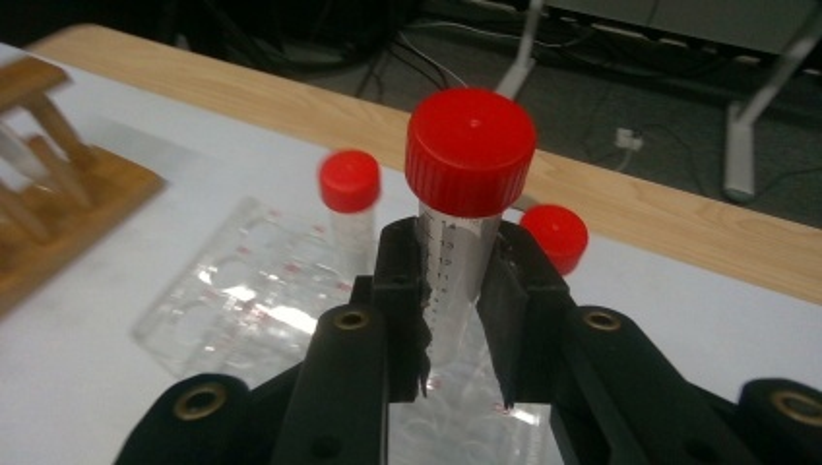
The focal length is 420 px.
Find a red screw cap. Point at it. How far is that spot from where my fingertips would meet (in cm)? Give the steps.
Where the fingertips would meet: pixel (443, 256), depth ≈ 11.2 cm
Red screw cap: pixel (555, 225), depth ≈ 12.4 cm
Ahead = object depth − fingertip depth = 12.4 − 11.2 = 1.2 cm
Right of the fingertips ≈ 3.4 cm
Down from the fingertips ≈ -0.8 cm
Straight-line distance = √(ahead² + right² + down²) = √(1.2² + 3.4² + (-0.8)²) = 3.7 cm
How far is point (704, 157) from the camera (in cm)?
129.6
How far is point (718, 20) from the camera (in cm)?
124.6
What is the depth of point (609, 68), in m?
1.628
